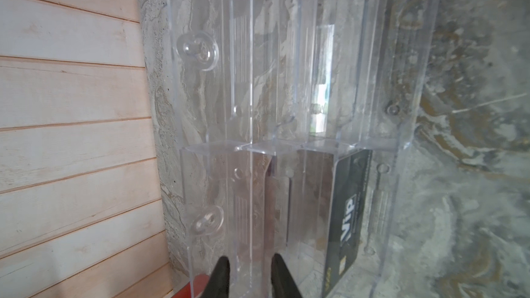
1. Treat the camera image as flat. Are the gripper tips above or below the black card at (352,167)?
The gripper tips appear below the black card at (352,167) in the camera image.
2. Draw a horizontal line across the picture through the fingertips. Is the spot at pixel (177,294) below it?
Yes.
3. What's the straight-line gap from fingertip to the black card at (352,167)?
About 8 cm from the black card at (352,167).
